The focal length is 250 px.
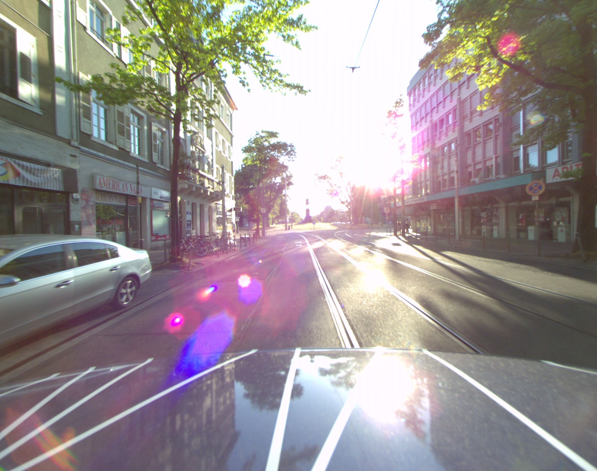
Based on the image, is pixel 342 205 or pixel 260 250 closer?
pixel 260 250

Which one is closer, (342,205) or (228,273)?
(228,273)

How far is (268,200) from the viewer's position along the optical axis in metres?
65.4

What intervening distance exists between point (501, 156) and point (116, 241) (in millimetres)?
25675

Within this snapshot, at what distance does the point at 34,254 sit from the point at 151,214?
38.4 ft

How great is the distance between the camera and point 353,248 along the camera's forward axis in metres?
13.5

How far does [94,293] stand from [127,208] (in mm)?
10191

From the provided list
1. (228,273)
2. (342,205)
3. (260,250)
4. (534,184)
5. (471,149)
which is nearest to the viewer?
(228,273)

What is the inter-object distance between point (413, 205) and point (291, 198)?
4624 cm

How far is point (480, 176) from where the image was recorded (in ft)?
61.1

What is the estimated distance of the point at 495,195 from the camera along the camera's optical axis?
18819mm

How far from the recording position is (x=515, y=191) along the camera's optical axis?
17.1 metres

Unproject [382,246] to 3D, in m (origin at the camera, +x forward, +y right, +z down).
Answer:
(14.27, 4.83, 0.64)

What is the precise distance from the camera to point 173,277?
8115mm

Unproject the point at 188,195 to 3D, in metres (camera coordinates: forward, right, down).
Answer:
(18.84, -8.42, -3.06)

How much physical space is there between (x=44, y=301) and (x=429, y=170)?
106 ft

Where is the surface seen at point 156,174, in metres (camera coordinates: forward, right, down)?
(14.65, -8.51, -3.67)

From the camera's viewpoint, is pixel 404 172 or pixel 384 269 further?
pixel 404 172

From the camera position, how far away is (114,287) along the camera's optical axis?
15.1ft

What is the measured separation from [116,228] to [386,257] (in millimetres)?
12671

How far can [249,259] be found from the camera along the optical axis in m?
12.0

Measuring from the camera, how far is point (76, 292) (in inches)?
150

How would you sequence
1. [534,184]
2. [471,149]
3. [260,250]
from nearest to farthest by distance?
[534,184] → [260,250] → [471,149]
